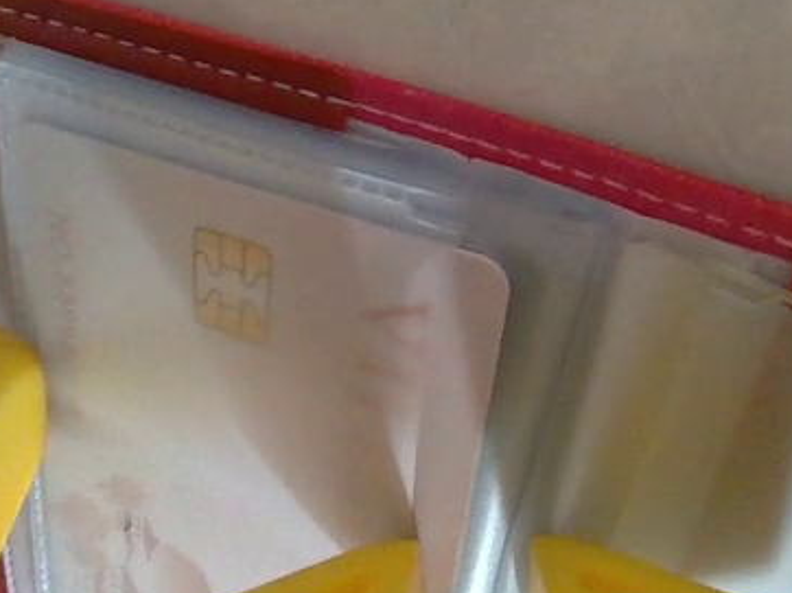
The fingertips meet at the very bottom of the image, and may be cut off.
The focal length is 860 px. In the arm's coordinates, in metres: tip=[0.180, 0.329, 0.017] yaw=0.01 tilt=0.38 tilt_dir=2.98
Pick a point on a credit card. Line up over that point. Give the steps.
Credit card: at (467, 386)
Going straight down, the gripper lands at: (473, 581)
Error right in the picture ~ -0.001 m
Error up in the picture ~ 0.024 m
Picture right, in the arm's axes = (cos(yaw), sin(yaw)) = (cos(0.01), sin(0.01)) = (1.000, 0.010)
Picture up, in the arm's axes = (-sin(yaw), cos(yaw)) = (-0.010, 1.000)
Move = error right * picture right + error up * picture up = -0.001 * (1.000, 0.010) + 0.024 * (-0.010, 1.000) = (-0.001, 0.024) m
Target = tip + move = (0.180, 0.329) + (-0.001, 0.024) = (0.179, 0.353) m
Distance to move = sqrt((-0.001)**2 + 0.024**2) = 0.024 m
Lined up to begin with (within 0.02 m)? 0.024 >= 0.02, so no
